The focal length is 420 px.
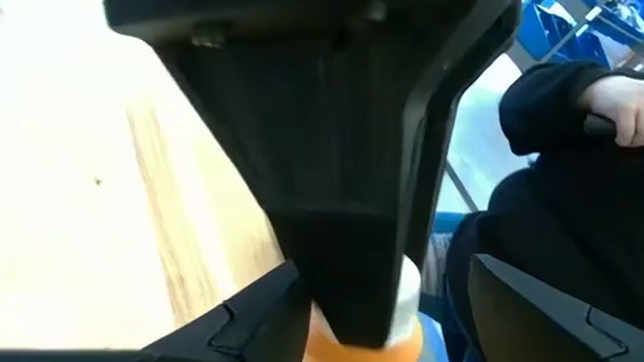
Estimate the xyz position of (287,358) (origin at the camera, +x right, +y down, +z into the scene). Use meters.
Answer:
(-0.007, 0.035, 0.080)

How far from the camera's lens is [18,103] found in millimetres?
329

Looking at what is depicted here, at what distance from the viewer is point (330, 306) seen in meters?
0.09

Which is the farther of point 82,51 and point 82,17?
point 82,17

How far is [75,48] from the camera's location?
39.1 cm

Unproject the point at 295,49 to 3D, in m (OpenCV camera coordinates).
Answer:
(-0.004, -0.019, 0.063)

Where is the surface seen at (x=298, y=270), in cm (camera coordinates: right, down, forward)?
(-0.5, 1.9, 8.7)

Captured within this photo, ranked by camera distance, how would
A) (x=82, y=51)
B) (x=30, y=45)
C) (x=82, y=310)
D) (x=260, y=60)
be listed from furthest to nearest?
(x=82, y=51) → (x=30, y=45) → (x=82, y=310) → (x=260, y=60)

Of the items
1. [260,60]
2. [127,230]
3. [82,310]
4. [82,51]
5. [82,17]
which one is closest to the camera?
[260,60]

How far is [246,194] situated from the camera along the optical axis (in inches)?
14.84

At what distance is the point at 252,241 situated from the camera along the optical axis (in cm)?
34.8

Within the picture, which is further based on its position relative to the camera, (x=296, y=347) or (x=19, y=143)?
(x=19, y=143)

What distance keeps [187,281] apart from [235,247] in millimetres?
50

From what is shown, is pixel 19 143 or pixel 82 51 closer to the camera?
pixel 19 143

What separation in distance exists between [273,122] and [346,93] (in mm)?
14

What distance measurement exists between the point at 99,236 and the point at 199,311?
0.08 meters

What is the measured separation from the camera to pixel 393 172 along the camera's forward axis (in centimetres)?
6.8

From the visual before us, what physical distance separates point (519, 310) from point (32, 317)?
0.27 metres

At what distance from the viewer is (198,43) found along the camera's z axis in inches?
2.52

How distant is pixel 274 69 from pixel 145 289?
259 mm

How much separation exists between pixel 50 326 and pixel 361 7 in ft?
0.89

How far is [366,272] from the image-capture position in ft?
0.27

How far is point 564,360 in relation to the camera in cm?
6.2
